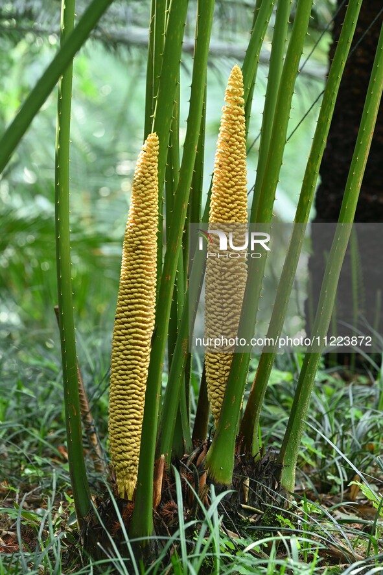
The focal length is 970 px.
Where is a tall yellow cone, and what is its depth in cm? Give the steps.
Pixel: (135, 323)
Opposite edges: (122, 496), (148, 136)
Size in the image = sqrt((148 - 122)**2 + (496 - 136)**2) = 361 px
True size ~ 44.0 cm
Depth = focal length * true size / size in the image = 970 * 44.0 / 361 = 118.2 cm
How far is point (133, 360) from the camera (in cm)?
118.2
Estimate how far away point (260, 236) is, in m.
1.235
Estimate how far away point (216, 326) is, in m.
1.260
